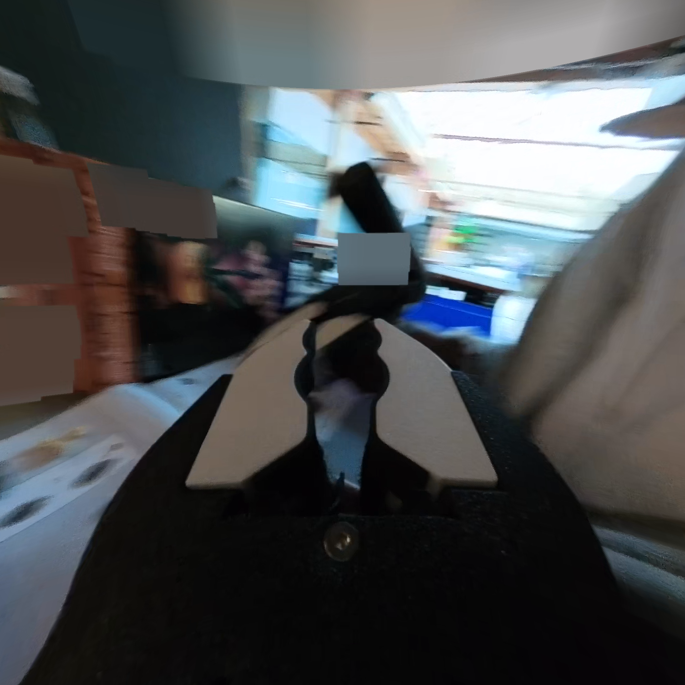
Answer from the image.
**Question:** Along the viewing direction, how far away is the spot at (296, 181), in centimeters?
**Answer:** 492.7

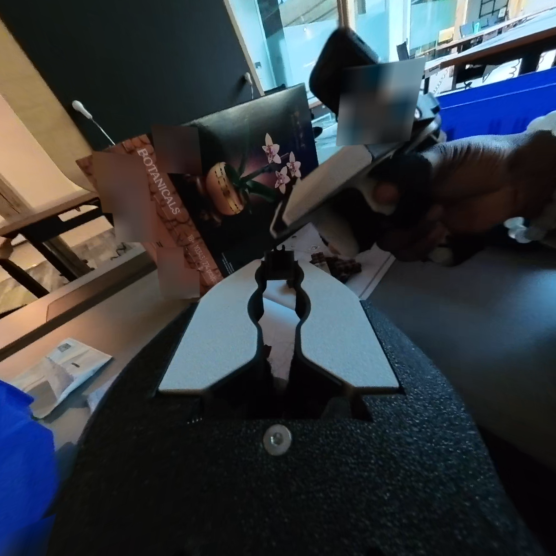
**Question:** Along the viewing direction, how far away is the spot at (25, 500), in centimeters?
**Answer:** 13.8

